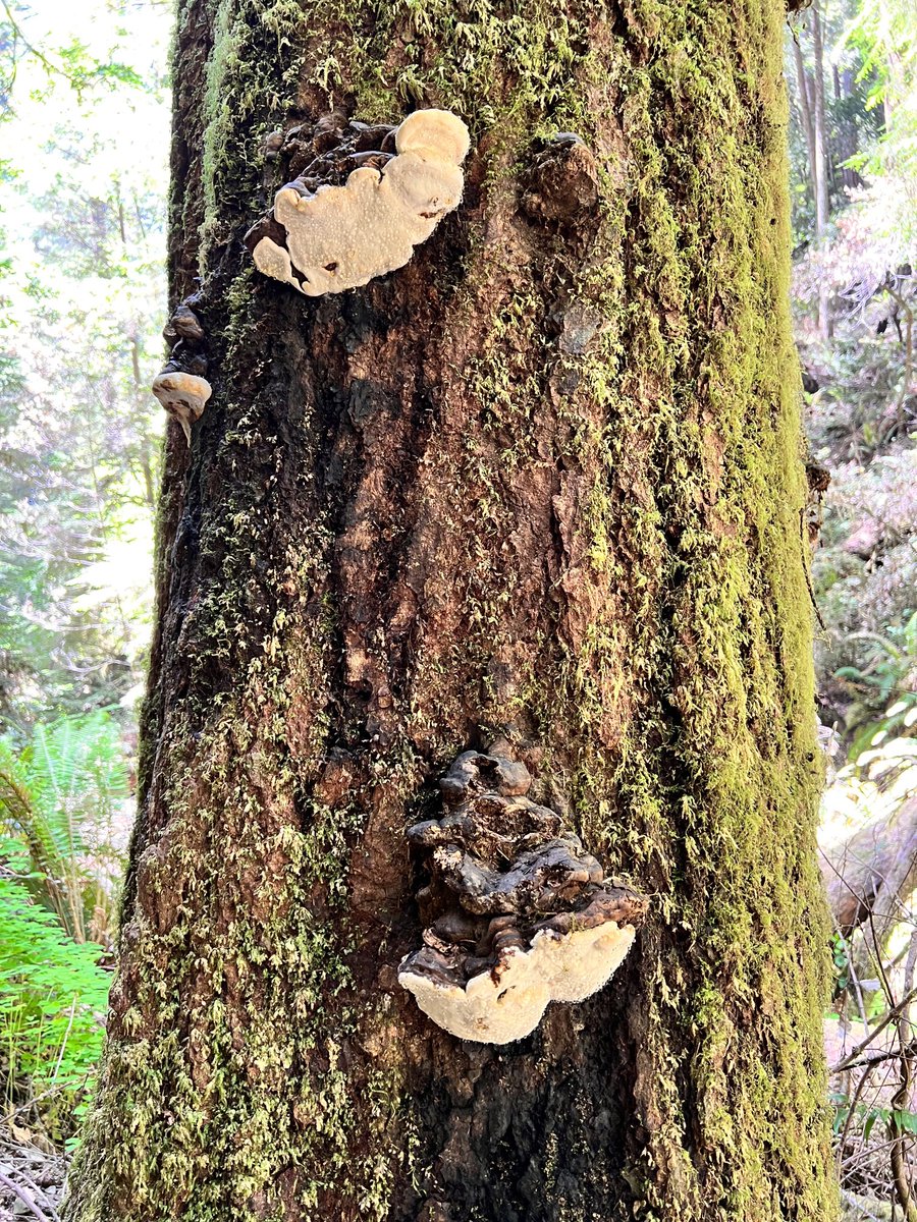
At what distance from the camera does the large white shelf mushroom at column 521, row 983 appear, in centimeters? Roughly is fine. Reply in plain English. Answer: The estimated depth of the large white shelf mushroom at column 521, row 983 from the camera is 86cm.
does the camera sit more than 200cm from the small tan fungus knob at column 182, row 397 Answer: no
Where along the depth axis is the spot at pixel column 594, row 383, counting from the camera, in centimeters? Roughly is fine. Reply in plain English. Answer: The distance between the lens and the spot at pixel column 594, row 383 is 105cm.
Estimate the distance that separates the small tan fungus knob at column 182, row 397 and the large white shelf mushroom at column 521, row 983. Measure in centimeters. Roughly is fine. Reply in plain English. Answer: A string stretched from the small tan fungus knob at column 182, row 397 to the large white shelf mushroom at column 521, row 983 would measure 72cm.
